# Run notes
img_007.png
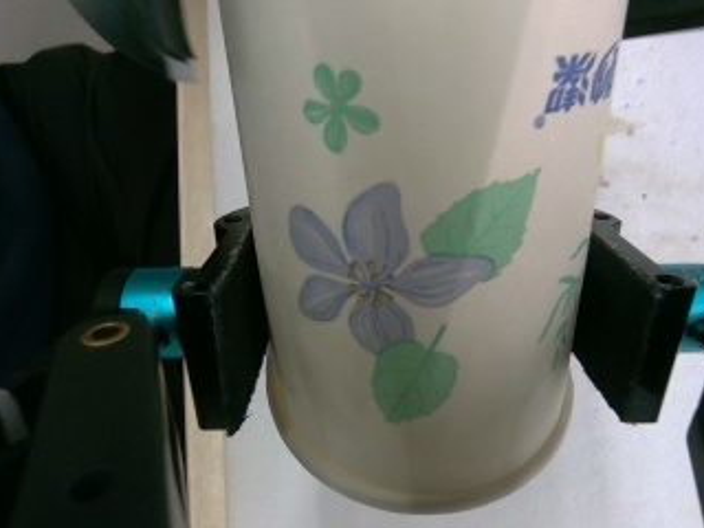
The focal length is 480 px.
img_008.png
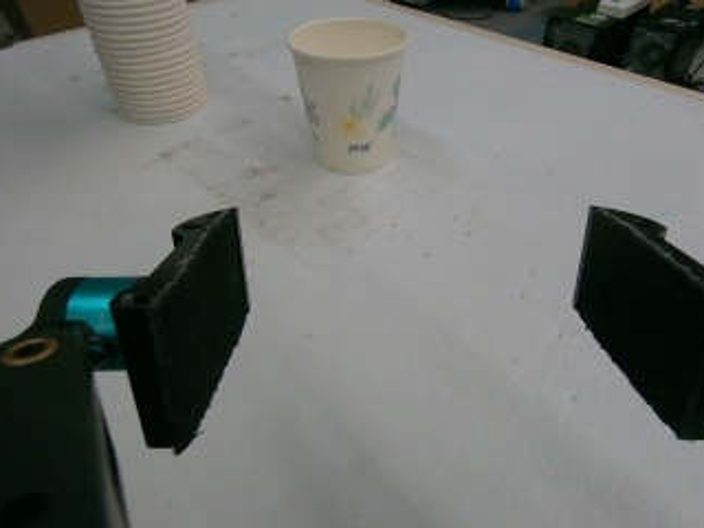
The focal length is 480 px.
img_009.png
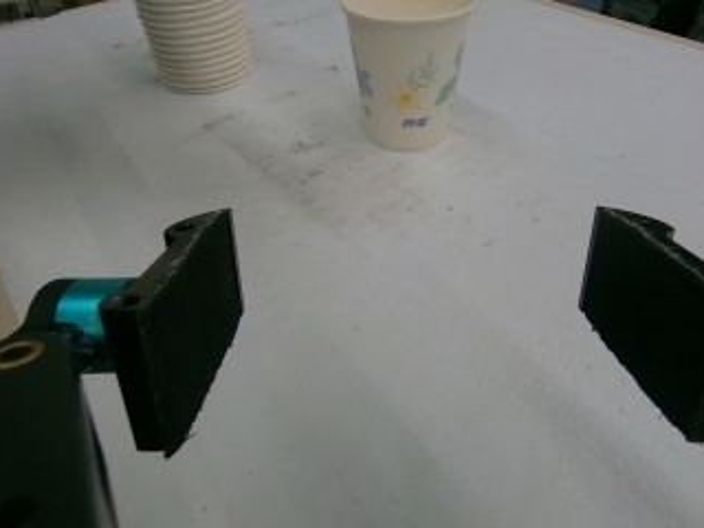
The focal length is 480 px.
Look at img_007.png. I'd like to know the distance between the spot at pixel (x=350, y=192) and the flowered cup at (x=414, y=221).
Around 1.0 centimetres
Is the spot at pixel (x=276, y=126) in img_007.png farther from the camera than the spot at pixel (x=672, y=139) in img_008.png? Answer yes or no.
No
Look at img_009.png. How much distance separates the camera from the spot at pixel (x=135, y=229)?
Around 25.5 centimetres
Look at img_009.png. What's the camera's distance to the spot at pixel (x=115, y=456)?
Around 17.0 centimetres
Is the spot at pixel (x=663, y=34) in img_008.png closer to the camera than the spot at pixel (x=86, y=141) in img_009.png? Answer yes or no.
No
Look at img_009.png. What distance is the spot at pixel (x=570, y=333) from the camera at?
Around 19.4 centimetres
